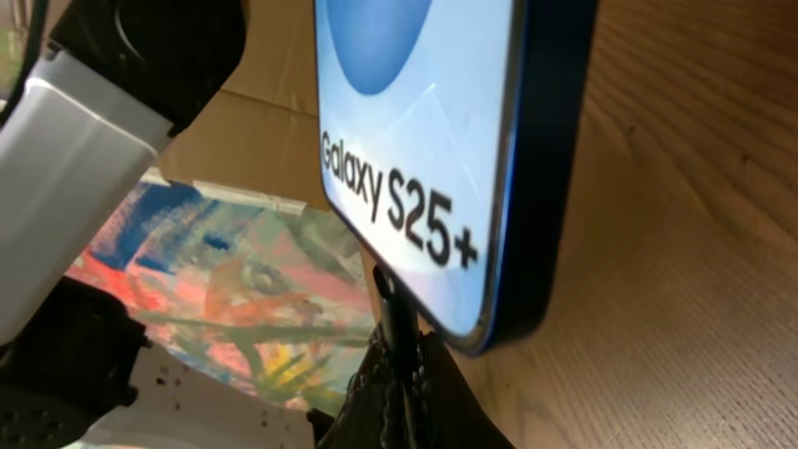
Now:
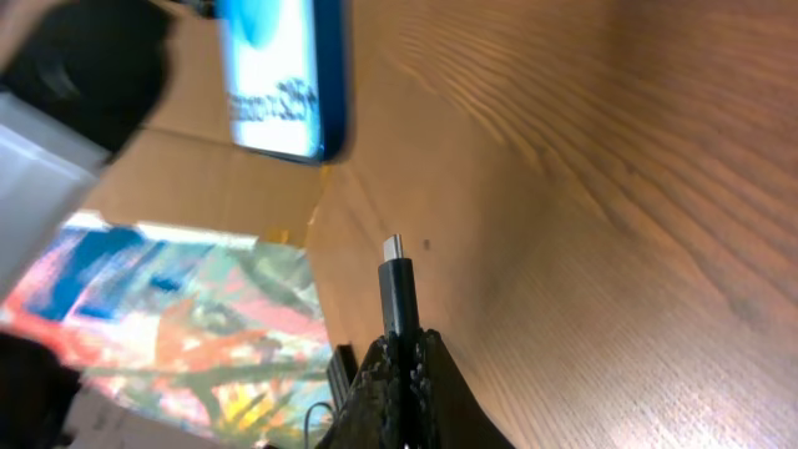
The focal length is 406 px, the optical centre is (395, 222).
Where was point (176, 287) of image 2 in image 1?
[227, 246]
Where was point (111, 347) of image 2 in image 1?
[166, 297]
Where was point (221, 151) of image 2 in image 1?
[278, 114]
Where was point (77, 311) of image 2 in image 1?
[137, 261]
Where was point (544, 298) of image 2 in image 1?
[619, 292]
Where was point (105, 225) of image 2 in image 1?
[163, 182]
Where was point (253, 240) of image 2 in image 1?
[302, 206]
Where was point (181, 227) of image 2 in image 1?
[234, 189]
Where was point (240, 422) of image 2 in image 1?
[278, 378]
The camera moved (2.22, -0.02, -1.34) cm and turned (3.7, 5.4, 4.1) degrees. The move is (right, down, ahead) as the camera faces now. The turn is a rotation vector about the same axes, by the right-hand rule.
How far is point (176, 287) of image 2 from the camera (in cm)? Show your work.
Same point in image 1: (227, 246)
Lens distortion: small
Without the rotation = (227, 246) rotated by (-3.7, -5.4, -4.1) degrees = (182, 288)
Disparity in x = 182 - 176 = 6 px, too small to triangulate
Depth by eye ~ 93.3 cm
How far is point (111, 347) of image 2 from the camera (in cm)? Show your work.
Same point in image 1: (166, 297)
Lens distortion: small
Without the rotation = (166, 297) rotated by (-3.7, -5.4, -4.1) degrees = (116, 349)
Disparity in x = 116 - 111 = 5 px, too small to triangulate
Depth by eye ~ 97.2 cm
